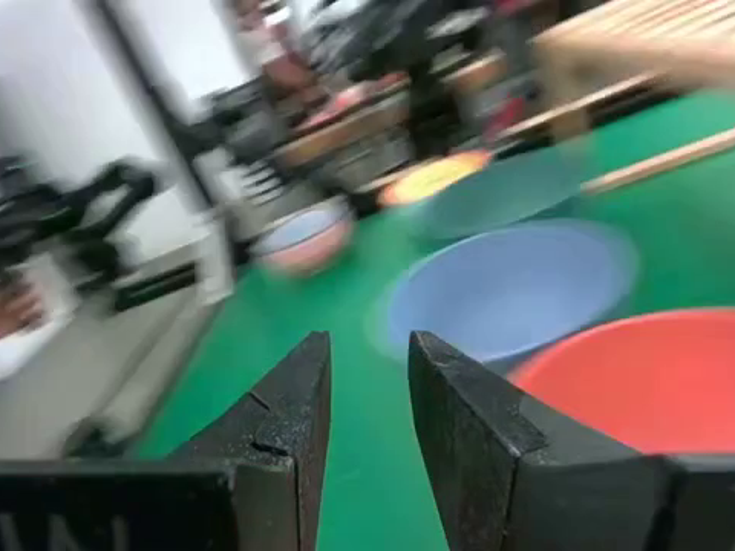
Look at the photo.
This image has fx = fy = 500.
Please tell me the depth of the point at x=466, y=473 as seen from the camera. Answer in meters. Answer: ~0.077 m
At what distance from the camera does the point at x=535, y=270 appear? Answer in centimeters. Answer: ~35.2 cm
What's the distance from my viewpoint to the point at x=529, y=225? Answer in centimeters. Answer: ~34.8 cm
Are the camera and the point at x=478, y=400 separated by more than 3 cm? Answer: Yes
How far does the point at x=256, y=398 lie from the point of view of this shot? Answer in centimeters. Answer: ~7.2 cm
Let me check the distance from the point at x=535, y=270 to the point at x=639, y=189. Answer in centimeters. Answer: ~26.0 cm
